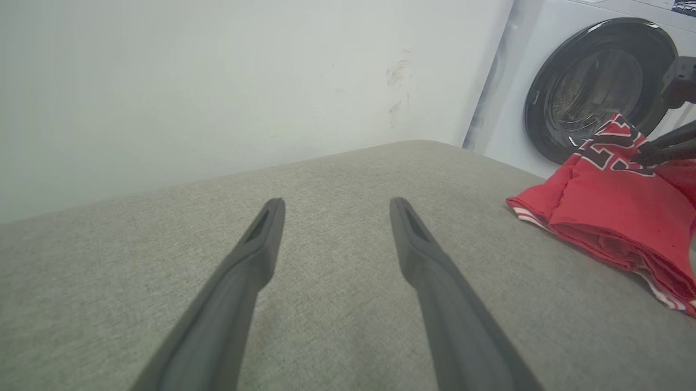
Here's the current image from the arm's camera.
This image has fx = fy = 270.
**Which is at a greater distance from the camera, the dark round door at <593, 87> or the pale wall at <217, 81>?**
That's the dark round door.

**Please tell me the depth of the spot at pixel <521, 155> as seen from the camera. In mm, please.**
Approximately 898 mm.

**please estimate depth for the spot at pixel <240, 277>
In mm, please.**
It's roughly 70 mm from the lens.

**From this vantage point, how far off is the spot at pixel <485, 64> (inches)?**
Approximately 35.8 in.

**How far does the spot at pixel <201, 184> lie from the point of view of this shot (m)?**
0.298 m.

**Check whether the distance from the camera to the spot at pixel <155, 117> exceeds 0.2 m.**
Yes.

